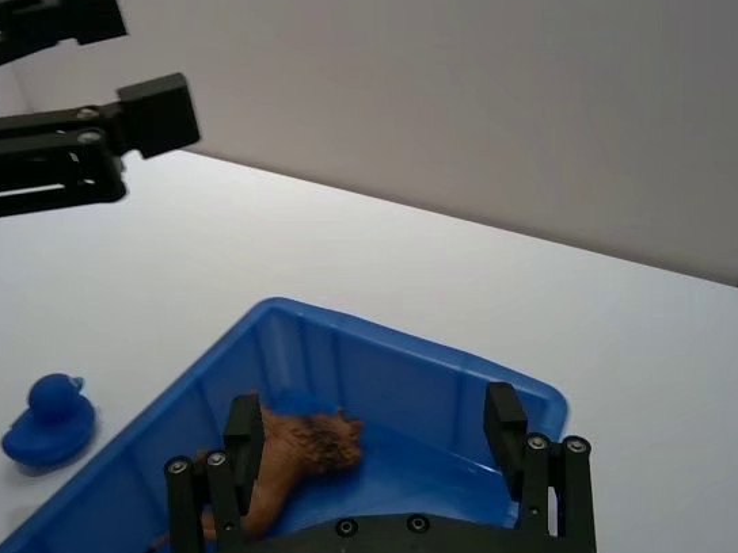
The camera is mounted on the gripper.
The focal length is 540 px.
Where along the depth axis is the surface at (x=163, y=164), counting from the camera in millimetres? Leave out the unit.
634
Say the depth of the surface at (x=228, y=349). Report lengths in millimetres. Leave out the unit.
289
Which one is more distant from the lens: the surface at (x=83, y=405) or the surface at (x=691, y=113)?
surface at (x=691, y=113)
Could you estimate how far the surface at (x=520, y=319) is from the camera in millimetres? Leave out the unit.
399
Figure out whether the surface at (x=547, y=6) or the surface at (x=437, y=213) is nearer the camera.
surface at (x=547, y=6)
